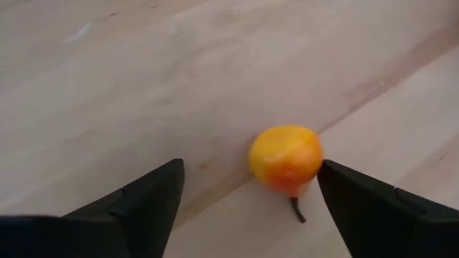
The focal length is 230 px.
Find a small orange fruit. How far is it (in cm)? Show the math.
Position in the image: (286, 159)
Edge pixels: (248, 158), (313, 177)
Apparent span = sqrt((313 - 248)**2 + (177 - 158)**2) = 68 px
Physical span ~ 3.0 cm
Distance = focal length * physical span / apparent span = 230 * 3.0 / 68 = 10.1 cm
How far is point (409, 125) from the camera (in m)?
0.140
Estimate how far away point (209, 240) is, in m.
0.114
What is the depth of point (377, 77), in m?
0.139
